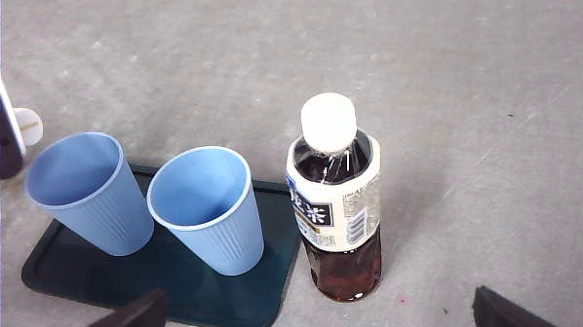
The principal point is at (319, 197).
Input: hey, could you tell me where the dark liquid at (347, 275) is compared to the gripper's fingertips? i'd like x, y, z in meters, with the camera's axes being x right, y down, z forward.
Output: (0.021, 0.034, 0.230)
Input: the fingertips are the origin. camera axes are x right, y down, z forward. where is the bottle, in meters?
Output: (0.007, -0.049, 0.135)
